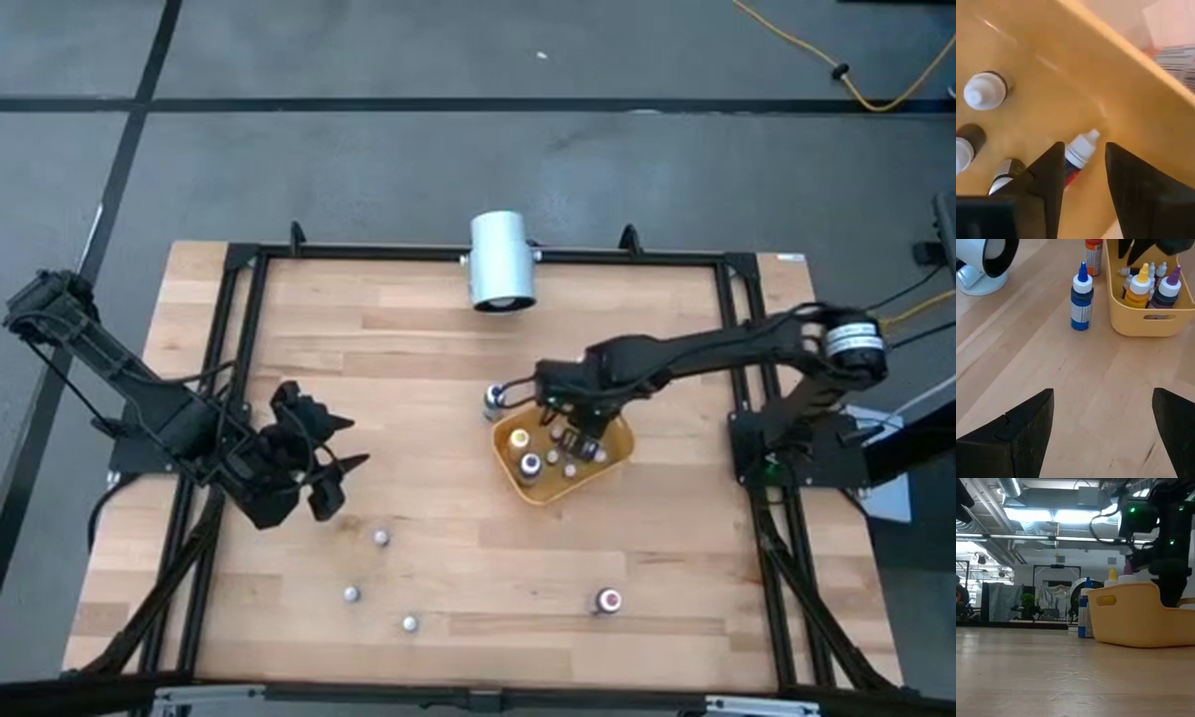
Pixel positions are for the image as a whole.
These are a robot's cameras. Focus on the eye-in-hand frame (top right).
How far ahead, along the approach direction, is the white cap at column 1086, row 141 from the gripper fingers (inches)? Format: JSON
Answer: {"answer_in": 1.1}
